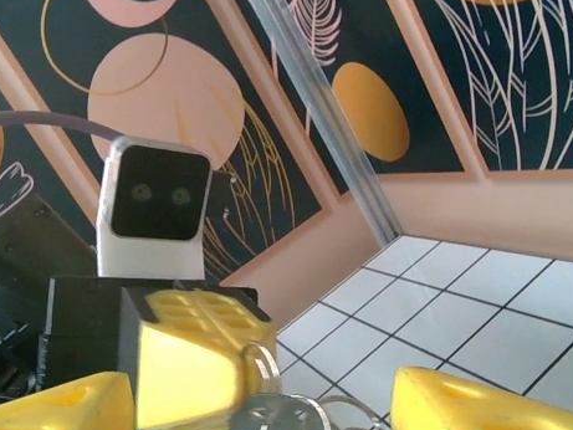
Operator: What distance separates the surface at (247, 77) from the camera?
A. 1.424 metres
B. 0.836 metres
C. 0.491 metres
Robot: B
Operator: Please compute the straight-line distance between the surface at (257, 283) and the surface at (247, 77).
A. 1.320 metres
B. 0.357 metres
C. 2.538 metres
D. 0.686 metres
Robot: B
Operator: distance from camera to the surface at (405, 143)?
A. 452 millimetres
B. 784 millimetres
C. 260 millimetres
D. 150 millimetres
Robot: B
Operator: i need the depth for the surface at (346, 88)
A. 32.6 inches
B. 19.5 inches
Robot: A
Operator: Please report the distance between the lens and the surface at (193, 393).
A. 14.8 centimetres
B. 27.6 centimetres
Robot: A
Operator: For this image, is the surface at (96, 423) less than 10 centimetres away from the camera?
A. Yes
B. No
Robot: A
